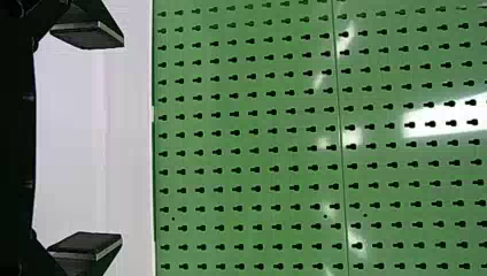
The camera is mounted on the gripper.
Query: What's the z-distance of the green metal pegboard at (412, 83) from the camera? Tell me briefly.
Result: The estimated depth of the green metal pegboard at (412, 83) from the camera is 62.5cm.
